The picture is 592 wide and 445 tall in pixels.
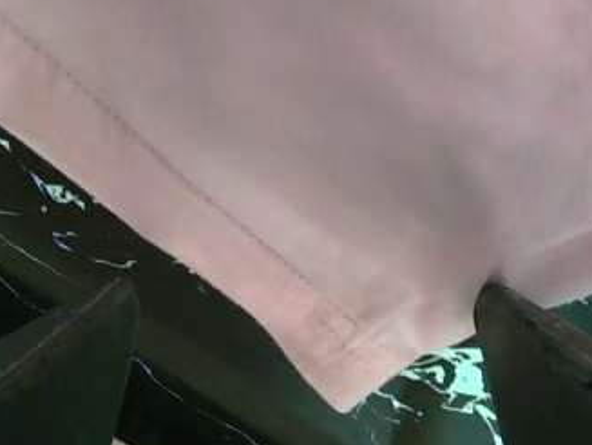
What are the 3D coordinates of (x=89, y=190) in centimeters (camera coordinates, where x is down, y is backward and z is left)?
(-0.7, -16.2, 4.7)

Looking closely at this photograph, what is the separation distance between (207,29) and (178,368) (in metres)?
0.117

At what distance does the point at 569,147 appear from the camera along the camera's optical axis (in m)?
0.117

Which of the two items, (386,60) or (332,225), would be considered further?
(332,225)

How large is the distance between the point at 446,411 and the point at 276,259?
6.4cm

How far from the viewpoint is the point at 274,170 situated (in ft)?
0.466

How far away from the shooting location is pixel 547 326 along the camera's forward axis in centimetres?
11.6

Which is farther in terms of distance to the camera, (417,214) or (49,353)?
(417,214)

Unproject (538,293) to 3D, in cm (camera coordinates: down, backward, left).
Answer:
(1.4, -13.8, -4.8)

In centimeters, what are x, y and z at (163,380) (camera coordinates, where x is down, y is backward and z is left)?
(4.8, -21.8, 4.0)

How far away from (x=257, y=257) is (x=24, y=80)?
6.2 centimetres

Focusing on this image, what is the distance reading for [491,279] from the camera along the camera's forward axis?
5.59 inches

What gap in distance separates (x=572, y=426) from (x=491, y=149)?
48 millimetres

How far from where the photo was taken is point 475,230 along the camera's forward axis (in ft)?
0.446

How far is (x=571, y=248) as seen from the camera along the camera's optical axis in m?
0.130

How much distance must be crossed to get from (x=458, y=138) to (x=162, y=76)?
5.7 cm

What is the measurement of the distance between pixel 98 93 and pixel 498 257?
0.282 ft

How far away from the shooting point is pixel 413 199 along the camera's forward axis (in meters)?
0.136

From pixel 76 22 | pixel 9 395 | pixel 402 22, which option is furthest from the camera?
pixel 76 22

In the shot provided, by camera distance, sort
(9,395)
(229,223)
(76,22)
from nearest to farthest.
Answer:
(9,395) < (76,22) < (229,223)

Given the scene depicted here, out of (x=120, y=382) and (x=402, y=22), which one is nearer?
(x=402, y=22)

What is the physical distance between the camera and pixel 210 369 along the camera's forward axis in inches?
8.08

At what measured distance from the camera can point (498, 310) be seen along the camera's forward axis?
137mm
